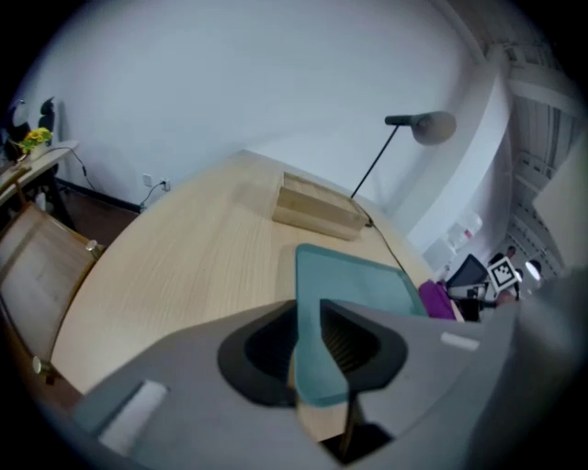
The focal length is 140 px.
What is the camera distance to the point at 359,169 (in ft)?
2.704

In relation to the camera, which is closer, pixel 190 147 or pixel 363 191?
pixel 190 147

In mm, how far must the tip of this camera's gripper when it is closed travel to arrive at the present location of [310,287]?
103

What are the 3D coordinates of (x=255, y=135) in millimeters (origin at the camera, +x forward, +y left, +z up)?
(639, 220, 538)

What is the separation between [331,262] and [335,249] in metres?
0.046

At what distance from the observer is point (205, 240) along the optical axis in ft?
0.605

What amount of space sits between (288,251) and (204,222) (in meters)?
0.154

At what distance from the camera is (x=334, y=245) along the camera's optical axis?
12.72 inches

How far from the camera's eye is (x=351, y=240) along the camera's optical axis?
1.198 feet

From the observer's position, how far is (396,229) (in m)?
0.633

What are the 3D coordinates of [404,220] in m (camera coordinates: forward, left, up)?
(0.978, -0.898, 0.116)

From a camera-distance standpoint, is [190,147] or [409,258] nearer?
[409,258]

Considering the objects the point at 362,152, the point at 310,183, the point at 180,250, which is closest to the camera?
the point at 180,250

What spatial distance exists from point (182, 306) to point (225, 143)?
32.58 inches

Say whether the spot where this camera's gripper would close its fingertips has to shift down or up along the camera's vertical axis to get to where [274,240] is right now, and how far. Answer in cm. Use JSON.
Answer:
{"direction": "up", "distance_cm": 4.3}

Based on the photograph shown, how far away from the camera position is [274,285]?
0.614 ft

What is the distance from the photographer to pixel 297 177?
35.4 centimetres

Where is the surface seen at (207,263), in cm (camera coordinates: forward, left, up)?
(16.1, 11.7, -3.8)

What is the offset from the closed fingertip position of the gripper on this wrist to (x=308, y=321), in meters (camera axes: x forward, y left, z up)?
(0.052, -0.007, -0.060)

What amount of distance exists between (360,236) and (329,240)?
0.141 m

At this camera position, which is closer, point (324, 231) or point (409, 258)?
point (324, 231)

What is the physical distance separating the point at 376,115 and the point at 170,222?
104.7cm

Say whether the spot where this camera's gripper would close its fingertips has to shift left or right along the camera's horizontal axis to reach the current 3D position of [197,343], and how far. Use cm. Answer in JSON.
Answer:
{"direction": "left", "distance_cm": 5.0}

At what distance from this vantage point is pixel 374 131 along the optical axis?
664 mm

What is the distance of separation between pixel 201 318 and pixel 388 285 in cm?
34.5

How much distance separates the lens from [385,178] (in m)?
0.882

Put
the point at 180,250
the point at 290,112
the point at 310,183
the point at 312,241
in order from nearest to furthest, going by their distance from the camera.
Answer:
the point at 180,250, the point at 312,241, the point at 310,183, the point at 290,112
